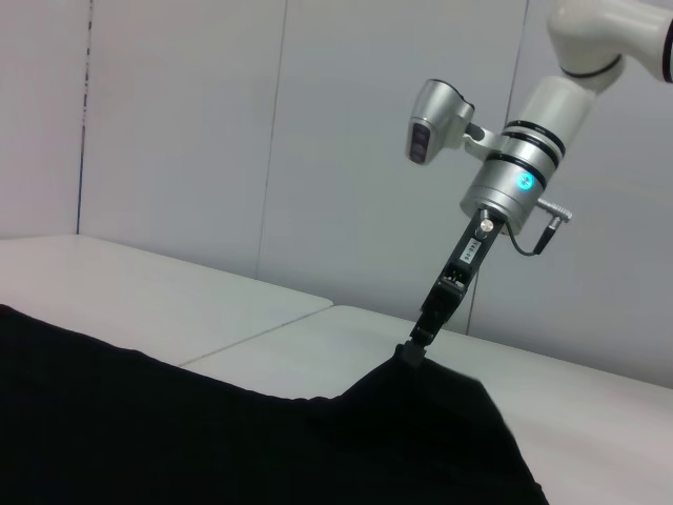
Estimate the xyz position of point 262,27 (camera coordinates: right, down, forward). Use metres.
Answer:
(-0.102, -0.347, 0.979)

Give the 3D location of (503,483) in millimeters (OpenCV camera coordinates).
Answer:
(131, 172, 489)

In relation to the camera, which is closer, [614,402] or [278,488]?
[278,488]

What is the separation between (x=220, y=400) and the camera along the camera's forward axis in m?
0.581

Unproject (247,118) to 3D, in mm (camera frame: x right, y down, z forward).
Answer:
(-128, -216, 1009)

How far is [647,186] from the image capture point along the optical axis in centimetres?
81.1

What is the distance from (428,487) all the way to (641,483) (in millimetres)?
200

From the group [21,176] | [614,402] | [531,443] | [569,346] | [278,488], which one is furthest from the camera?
[21,176]

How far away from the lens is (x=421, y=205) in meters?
0.926

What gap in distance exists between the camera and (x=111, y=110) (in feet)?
3.587

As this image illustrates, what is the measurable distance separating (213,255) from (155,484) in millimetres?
652

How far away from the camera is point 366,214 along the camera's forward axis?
95.9 centimetres

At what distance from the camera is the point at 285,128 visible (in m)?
0.988

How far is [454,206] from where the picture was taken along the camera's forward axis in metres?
0.907

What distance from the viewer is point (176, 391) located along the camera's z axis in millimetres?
585

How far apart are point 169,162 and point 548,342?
2.154ft

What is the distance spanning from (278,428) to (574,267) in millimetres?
505

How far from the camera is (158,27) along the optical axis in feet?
3.411

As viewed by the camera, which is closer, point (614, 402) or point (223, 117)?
point (614, 402)

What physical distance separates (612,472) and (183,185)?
77.0 centimetres

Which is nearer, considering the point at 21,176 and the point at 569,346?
the point at 569,346

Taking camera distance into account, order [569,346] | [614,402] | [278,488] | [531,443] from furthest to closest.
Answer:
1. [569,346]
2. [614,402]
3. [531,443]
4. [278,488]

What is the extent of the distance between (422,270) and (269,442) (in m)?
0.478
